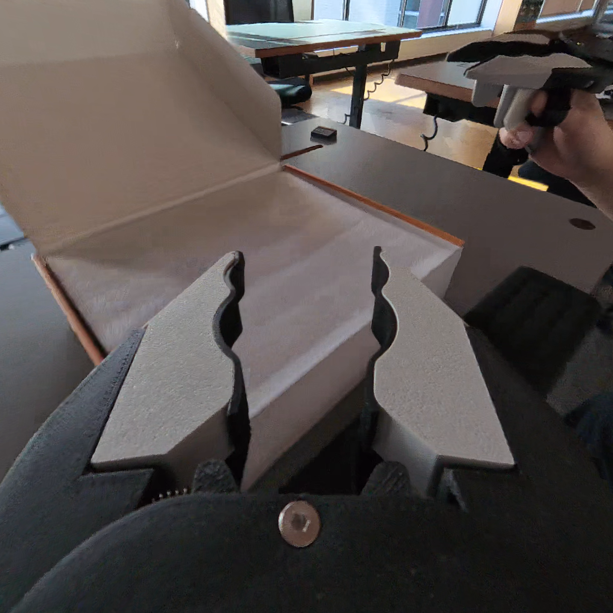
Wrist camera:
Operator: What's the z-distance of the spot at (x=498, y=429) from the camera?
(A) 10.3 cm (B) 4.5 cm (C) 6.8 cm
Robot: (C) 6.8 cm
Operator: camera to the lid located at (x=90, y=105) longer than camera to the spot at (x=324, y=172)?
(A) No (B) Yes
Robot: (A) No
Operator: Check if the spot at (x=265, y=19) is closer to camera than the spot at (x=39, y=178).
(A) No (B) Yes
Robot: (A) No
